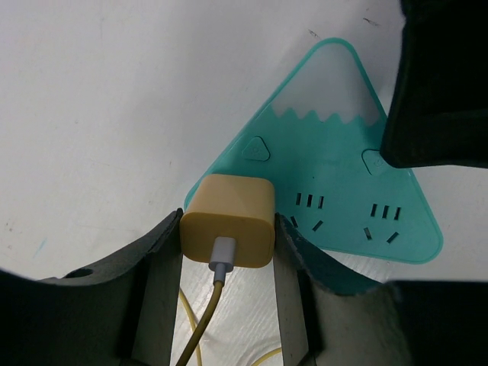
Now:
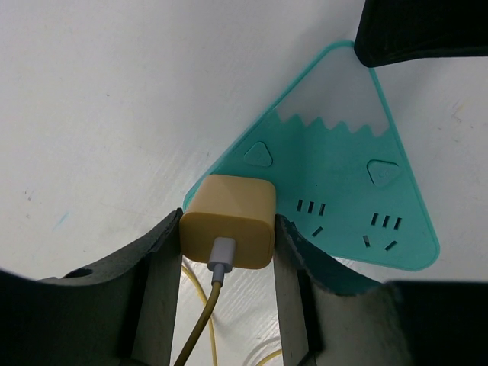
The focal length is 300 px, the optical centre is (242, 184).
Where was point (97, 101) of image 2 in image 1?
[68, 128]
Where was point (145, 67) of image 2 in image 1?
[107, 91]
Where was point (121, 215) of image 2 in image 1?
[97, 233]
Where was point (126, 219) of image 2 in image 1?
[103, 236]
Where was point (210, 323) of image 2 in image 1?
hidden
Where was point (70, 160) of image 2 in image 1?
[47, 186]
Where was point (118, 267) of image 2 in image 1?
on the gripper
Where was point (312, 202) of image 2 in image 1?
moved
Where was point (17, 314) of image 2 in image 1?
on the gripper
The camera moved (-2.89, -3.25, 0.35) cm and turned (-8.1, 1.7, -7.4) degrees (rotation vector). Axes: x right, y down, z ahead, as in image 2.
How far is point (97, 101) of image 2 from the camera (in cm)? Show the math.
Match in image 1: (68, 128)
Lens distortion: small
Corrected for the turn = (68, 128) rotated by (8.1, -1.7, 7.4) degrees = (60, 57)
Parallax in y = 57 - 101 = -44 px
Pixels from centre = 57 - 184 = -127 px
Depth = (focal length · move down - pixels from centre · move ahead) / parallax = (300 · (-3.25) - (-127) · 0.35) / (-44) = (-975 - (-44.45)) / (-44) = -930.55 / (-44) = 21.1 cm
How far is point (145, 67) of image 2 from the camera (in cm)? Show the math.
Match in image 1: (107, 91)
Lens distortion: small
Corrected for the turn = (107, 91) rotated by (8.1, -1.7, 7.4) degrees = (104, 21)
Parallax in y = 21 - 67 = -46 px
Pixels from centre = 21 - 184 = -163 px
Depth = (focal length · move down - pixels from centre · move ahead) / parallax = (300 · (-3.25) - (-163) · 0.35) / (-46) = (-975 - (-57.05)) / (-46) = -917.95 / (-46) = 20.0 cm
